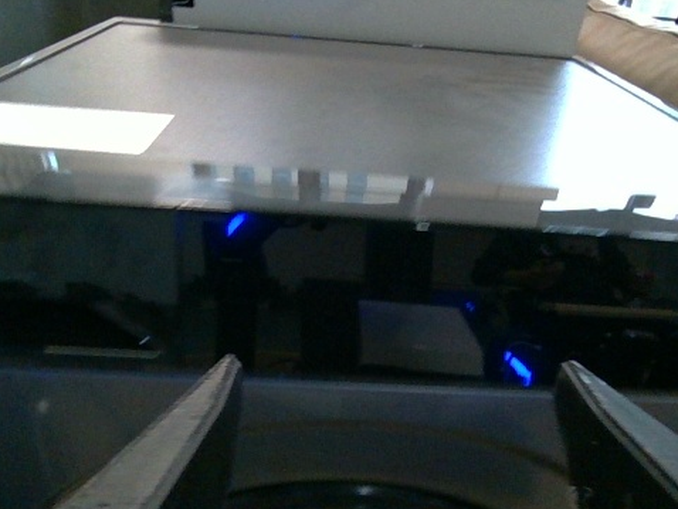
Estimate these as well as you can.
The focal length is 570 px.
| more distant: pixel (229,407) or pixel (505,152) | pixel (505,152) |
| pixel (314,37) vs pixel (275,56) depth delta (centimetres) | 9.5 |
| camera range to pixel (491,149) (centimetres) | 38.3 |
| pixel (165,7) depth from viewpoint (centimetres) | 70.9 |
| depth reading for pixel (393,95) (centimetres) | 49.0 |
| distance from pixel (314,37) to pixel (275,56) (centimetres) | 11.6 |
